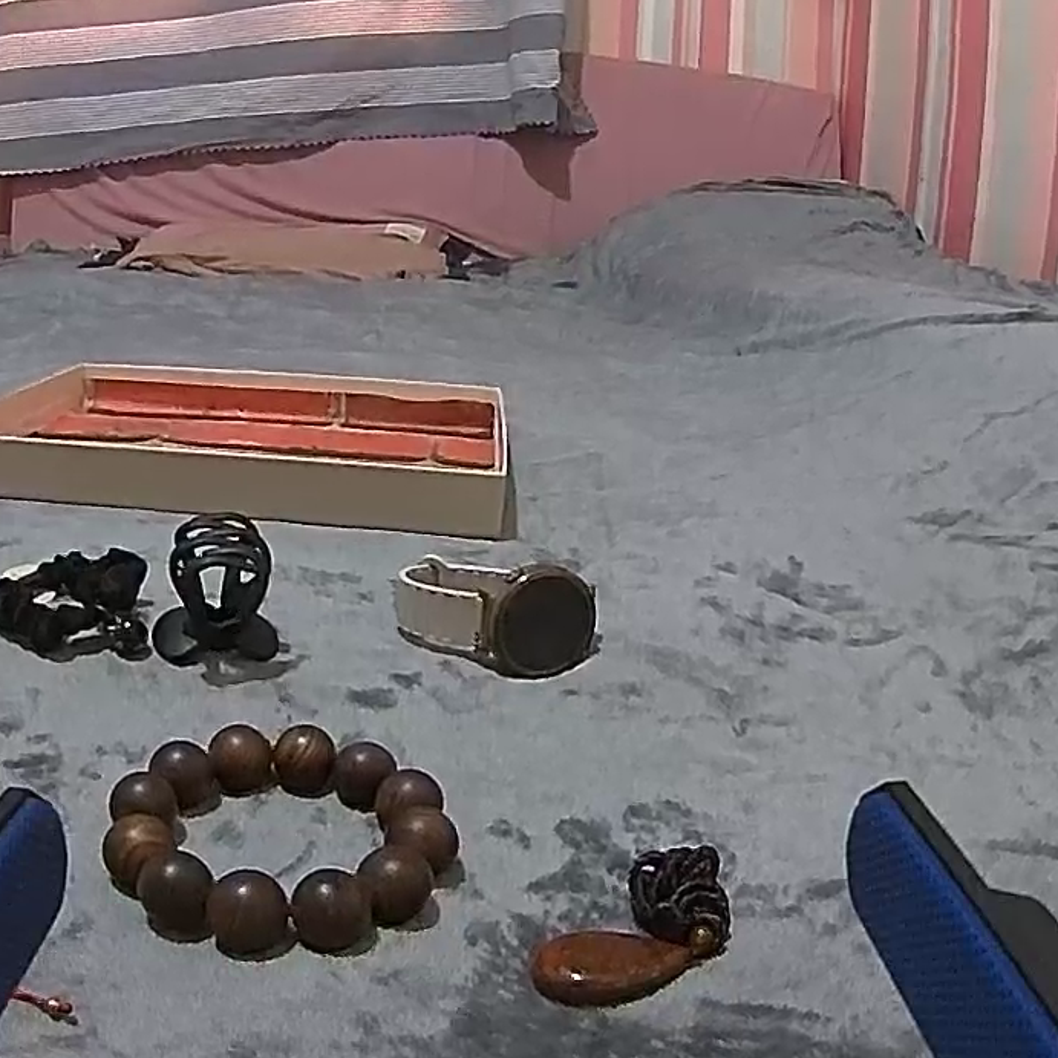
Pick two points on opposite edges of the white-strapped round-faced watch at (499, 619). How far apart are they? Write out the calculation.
True size ~ 7.6 cm
Edge pixels: (396, 618), (594, 620)
Size in pixels = sqrt((594 - 396)**2 + (620 - 618)**2) = 198 px
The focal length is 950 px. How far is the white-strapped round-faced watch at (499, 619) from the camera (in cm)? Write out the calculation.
Distance = focal length * true size / size in pixels = 950 * 7.6 / 198 = 36.5 cm
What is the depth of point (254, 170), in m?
2.01
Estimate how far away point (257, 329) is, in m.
1.13
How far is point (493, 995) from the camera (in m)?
0.20
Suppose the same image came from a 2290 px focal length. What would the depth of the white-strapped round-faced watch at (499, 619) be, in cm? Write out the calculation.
Distance = focal length * true size / size in pixels = 2290 * 7.6 / 198 = 87.9 cm
